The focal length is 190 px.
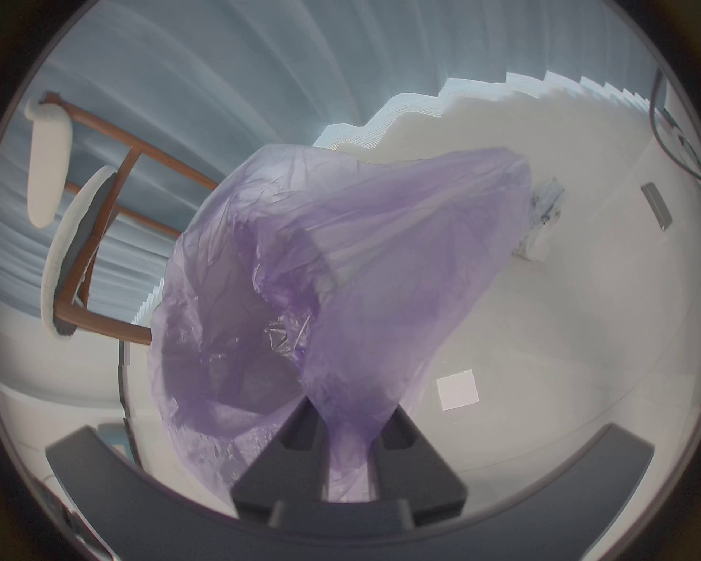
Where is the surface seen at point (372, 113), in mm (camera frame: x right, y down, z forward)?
(66, -479, 432)

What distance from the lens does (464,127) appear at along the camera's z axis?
0.337 metres

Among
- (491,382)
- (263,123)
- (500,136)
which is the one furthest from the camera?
(263,123)

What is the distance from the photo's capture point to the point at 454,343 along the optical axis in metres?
0.264

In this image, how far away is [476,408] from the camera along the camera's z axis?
0.220 m

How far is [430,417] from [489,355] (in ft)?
0.437

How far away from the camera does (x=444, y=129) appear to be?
36.1 centimetres

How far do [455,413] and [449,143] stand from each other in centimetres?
53.6

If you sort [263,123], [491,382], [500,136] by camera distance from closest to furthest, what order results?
[491,382], [500,136], [263,123]

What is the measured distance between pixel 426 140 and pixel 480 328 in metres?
0.434

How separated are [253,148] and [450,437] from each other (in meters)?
0.836

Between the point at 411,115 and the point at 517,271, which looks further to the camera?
the point at 411,115

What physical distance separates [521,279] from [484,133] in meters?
0.352

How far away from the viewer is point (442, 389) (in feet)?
0.826

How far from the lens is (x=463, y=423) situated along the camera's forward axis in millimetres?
221

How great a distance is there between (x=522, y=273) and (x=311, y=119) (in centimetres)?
62.3

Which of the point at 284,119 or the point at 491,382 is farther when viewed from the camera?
the point at 284,119

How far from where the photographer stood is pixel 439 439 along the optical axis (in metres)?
0.228

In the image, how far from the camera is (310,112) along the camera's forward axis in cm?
41.6

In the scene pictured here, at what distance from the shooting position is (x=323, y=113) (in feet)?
1.375

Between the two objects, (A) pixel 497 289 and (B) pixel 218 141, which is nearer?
(A) pixel 497 289

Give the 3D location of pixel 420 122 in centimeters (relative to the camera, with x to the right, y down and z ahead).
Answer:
(19.0, -42.4, 39.9)

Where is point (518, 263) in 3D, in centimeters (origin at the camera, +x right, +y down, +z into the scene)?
(27.2, -2.8, 24.2)
